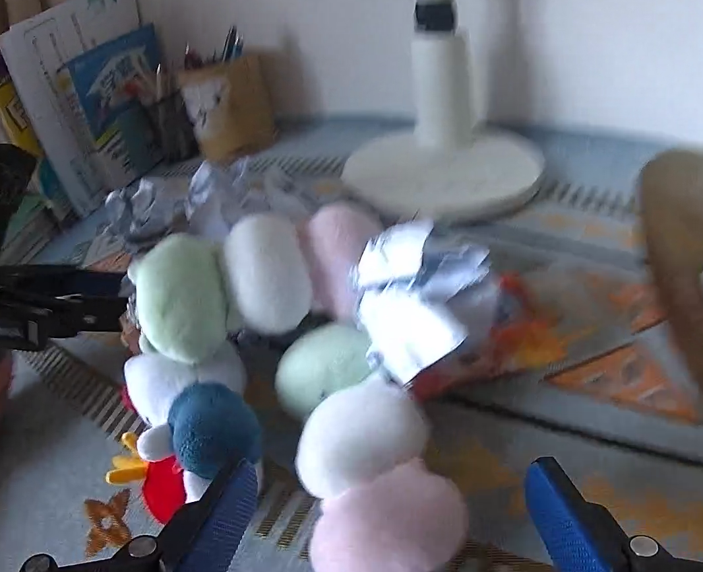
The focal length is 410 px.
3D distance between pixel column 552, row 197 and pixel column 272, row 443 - 0.252 m.
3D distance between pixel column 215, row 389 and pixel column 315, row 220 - 0.081 m.
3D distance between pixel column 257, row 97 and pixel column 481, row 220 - 0.295 m.
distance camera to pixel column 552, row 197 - 0.273 m.
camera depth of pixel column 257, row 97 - 0.412 m.
